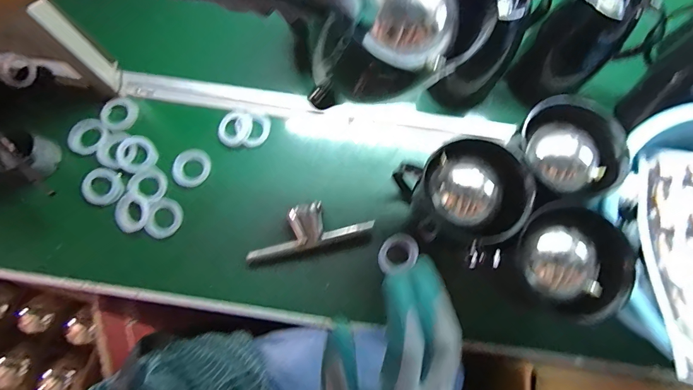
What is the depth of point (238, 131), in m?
0.615
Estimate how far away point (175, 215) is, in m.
0.580
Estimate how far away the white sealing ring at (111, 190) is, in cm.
58.8
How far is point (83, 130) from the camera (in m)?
0.608
